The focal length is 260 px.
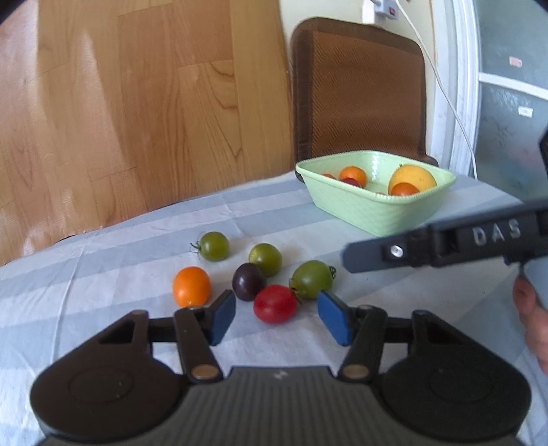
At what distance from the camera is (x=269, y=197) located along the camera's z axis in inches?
14.95

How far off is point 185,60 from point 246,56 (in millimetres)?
98

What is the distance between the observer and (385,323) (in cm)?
8.7

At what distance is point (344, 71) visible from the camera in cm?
38.7

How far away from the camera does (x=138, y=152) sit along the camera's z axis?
33.9cm

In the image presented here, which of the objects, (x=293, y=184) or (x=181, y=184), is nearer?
(x=181, y=184)

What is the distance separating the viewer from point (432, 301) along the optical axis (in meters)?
0.17

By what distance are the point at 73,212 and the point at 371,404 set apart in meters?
0.47

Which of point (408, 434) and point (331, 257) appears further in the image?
point (331, 257)

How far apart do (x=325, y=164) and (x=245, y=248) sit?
0.18 m

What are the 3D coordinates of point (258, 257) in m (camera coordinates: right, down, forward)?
(-0.018, 0.017, 0.208)

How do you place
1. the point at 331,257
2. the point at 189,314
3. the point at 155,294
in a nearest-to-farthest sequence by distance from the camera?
the point at 189,314, the point at 155,294, the point at 331,257

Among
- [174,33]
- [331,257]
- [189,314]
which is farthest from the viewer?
[174,33]

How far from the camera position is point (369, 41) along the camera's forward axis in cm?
36.2

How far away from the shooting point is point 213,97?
351 millimetres

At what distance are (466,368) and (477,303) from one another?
0.16 meters

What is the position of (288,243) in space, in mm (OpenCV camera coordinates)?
(8, 7, 260)

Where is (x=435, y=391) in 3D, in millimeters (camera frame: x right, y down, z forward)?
(38, 38, 46)

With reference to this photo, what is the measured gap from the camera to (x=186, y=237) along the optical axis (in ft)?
0.94

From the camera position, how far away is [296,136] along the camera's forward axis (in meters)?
0.43

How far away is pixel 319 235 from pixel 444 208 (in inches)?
7.92

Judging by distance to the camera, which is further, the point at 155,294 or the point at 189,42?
the point at 189,42

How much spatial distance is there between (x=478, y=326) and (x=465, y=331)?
16 mm
